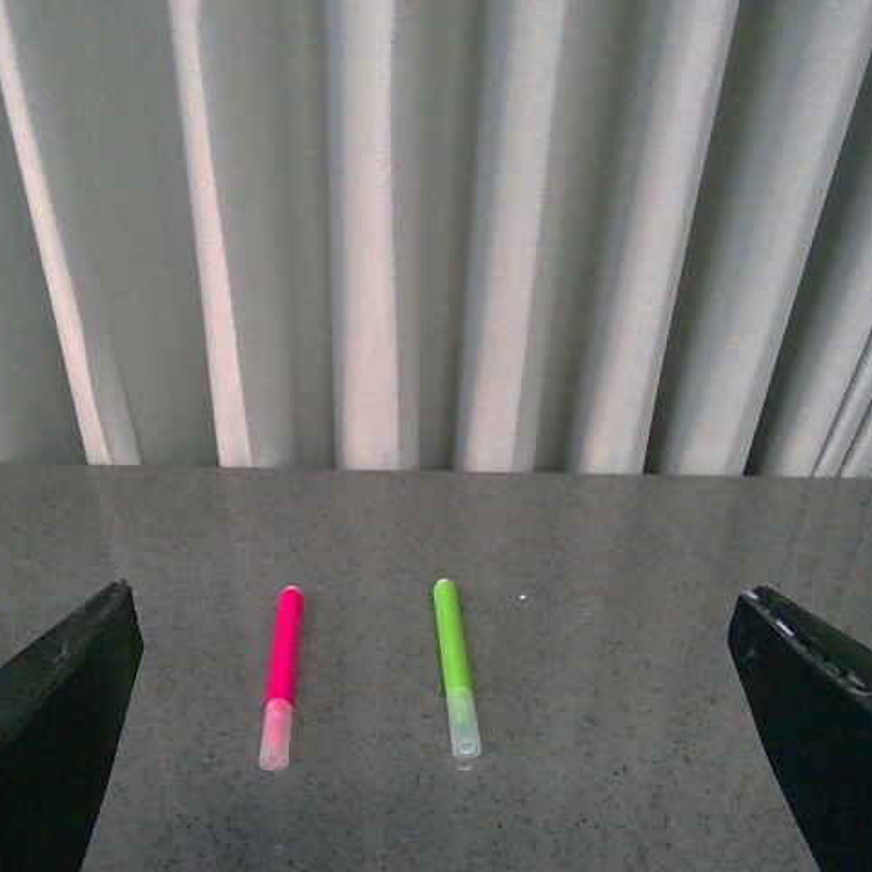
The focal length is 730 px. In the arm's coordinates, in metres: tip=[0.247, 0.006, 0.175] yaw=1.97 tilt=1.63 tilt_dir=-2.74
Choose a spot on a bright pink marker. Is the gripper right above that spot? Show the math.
Bright pink marker: at (286, 644)
Where the gripper would land: below the image
Offset right in the image: about -0.063 m
Offset up in the image: about 0.270 m
Image right, in the arm's axes = (cos(yaw), sin(yaw)) = (cos(1.97), sin(1.97)) = (-0.389, 0.921)
Image up, in the arm's axes = (-sin(yaw), cos(yaw)) = (-0.921, -0.389)
Move = offset right * image right + offset up * image up = -0.063 * (-0.389, 0.921) + 0.270 * (-0.921, -0.389) = (-0.224, -0.163) m
Target = tip + move = (0.247, 0.006) + (-0.224, -0.163) = (0.023, -0.157) m
Length of the move = sqrt((-0.224)^2 + (-0.163)^2) = 0.277 m
Lined up (within 0.02 m)? 0.277 >= 0.02, so no
